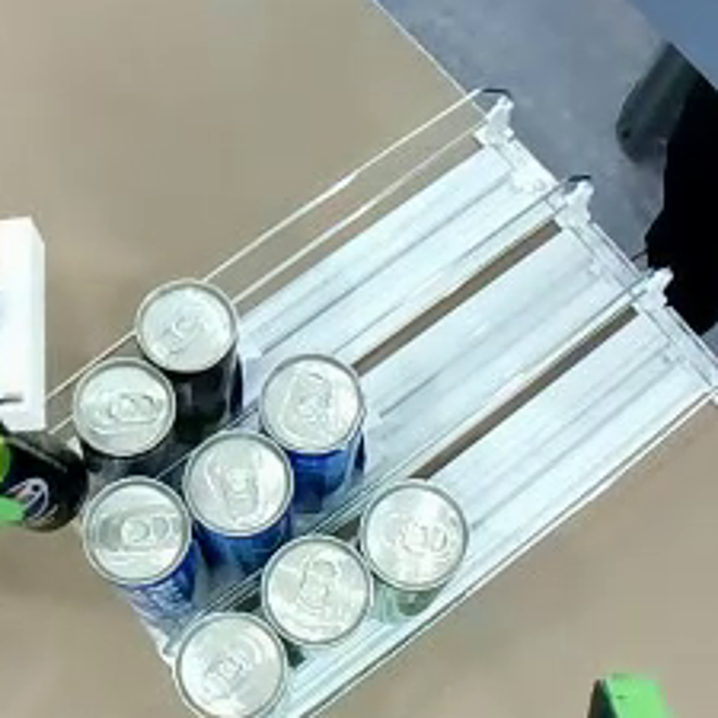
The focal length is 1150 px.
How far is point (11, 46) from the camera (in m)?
0.791
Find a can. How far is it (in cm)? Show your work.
Position in the image: (240, 483)
Opposite edges: (189, 502), (288, 502)
Apparent size = 288 - 189 = 99 px
Real size ≈ 4.6 cm
Distance = focal length · real size / apparent size = 1150 · 4.6 / 99 = 53.4 cm
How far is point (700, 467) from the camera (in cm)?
66.7
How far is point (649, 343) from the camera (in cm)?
68.8
